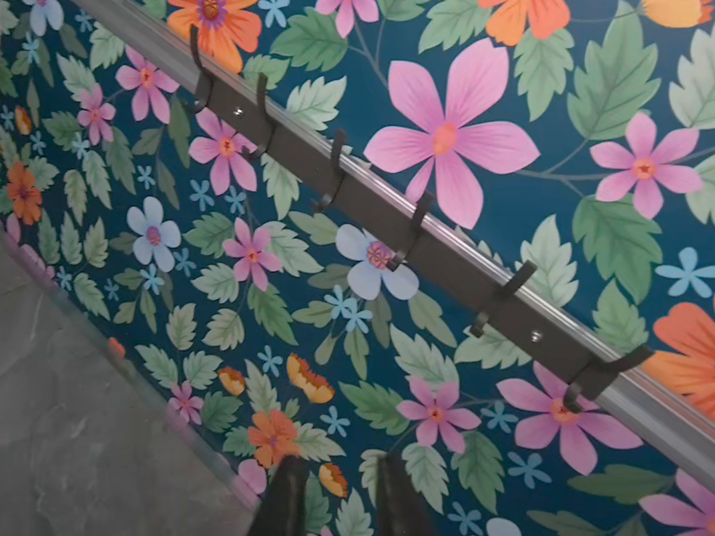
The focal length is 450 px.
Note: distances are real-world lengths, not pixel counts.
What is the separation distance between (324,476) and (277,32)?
0.44m

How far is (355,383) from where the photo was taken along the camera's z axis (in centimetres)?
46.8

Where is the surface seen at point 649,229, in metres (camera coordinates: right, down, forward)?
(0.191, -0.025, 0.308)

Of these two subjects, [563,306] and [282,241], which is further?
[282,241]

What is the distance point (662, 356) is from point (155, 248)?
1.669 feet

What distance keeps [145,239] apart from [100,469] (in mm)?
248

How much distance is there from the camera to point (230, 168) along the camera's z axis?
452 mm

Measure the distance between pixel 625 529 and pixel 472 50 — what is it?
36.9cm

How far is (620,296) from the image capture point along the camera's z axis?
1.082 feet

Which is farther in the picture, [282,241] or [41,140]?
[41,140]

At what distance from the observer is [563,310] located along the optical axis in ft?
1.14

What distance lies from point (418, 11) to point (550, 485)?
1.237 ft

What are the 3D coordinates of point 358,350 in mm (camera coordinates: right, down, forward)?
(1, 74, 454)

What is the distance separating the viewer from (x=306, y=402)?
504mm

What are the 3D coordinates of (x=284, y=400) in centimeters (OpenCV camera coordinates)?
(-8.3, 13.7, 51.7)

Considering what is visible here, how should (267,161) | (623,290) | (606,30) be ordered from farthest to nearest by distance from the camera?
1. (267,161)
2. (623,290)
3. (606,30)

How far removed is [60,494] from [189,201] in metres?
0.32

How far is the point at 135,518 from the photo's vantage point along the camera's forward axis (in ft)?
1.61

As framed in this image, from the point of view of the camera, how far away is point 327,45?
14.18 inches

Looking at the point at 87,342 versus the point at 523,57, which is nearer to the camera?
the point at 523,57

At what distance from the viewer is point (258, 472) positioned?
1.871ft

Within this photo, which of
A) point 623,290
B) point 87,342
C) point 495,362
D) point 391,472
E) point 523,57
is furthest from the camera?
point 87,342

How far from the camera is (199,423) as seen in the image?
0.59 metres
